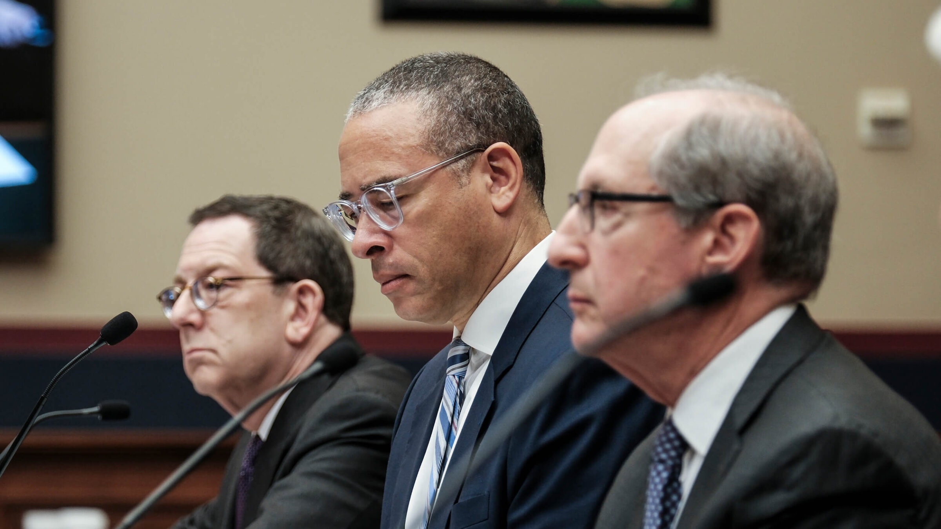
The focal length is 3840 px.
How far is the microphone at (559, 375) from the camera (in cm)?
363.8
